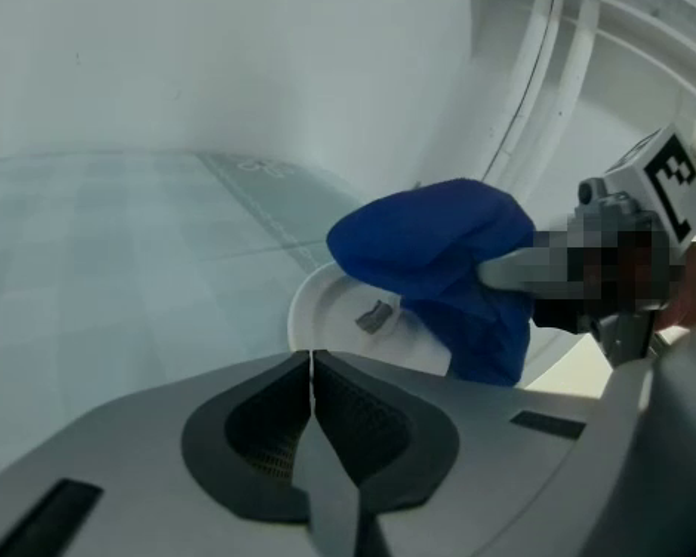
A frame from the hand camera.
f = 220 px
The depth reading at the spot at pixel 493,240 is 14.2 centimeters.
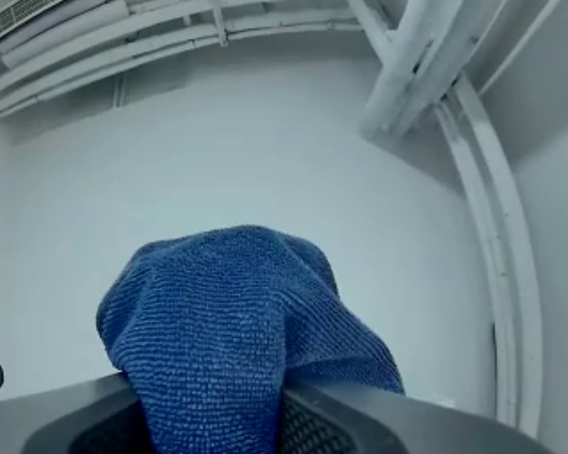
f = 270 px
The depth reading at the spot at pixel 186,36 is 136.6 centimeters.
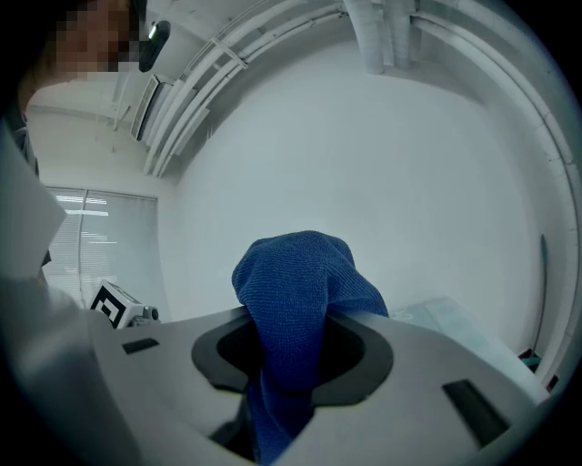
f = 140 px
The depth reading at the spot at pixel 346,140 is 57.8 centimeters.
